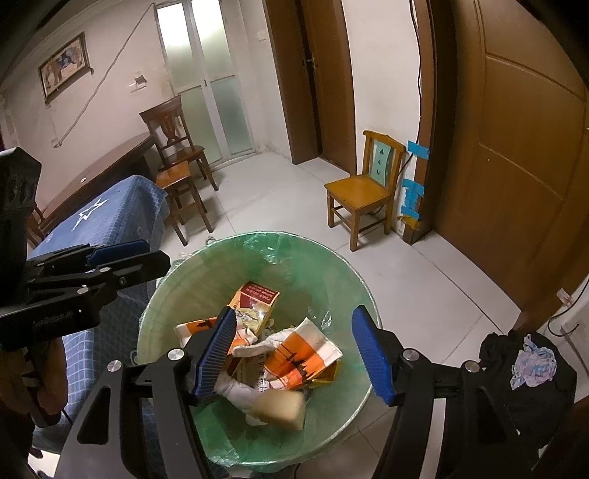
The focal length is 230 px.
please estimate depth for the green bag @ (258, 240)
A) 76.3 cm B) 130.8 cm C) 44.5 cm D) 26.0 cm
D

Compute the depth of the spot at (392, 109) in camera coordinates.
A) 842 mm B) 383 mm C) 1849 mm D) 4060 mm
A

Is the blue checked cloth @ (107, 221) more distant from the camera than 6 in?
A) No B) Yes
B

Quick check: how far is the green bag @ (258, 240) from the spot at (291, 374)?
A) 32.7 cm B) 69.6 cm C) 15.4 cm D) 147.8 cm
C

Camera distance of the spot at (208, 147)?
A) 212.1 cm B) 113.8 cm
A

